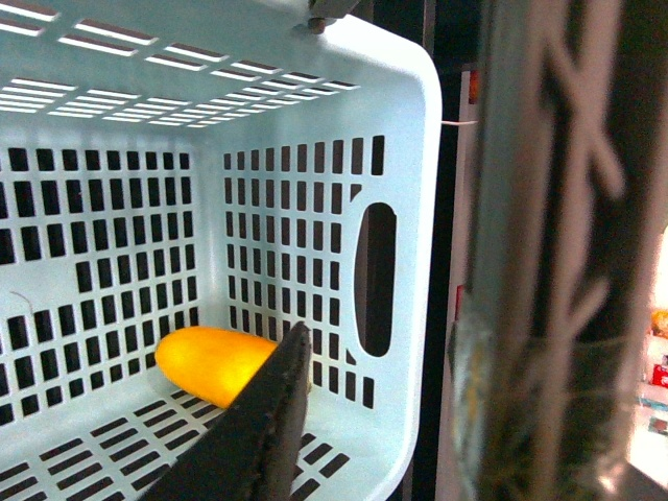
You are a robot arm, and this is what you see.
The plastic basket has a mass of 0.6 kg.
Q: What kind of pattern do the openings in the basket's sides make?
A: They form a grid of rows of small rectangular slots.
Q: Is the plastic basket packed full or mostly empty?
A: The basket is mostly empty.
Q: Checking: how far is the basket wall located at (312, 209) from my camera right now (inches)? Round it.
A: Roughly 12 inches
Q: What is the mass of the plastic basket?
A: The plastic basket has a mass of 0.6 kg.
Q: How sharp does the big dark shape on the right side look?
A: Blurry and out of focus.
